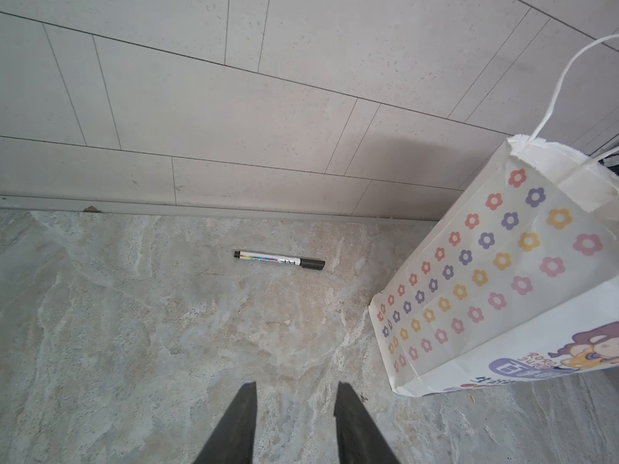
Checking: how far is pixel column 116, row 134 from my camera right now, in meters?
0.33 meters
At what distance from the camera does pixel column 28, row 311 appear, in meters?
0.26 meters
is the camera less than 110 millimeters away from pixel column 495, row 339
no
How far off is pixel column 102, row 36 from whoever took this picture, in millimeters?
262 millimeters
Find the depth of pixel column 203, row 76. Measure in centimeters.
31 centimeters
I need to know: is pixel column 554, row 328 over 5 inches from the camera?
yes
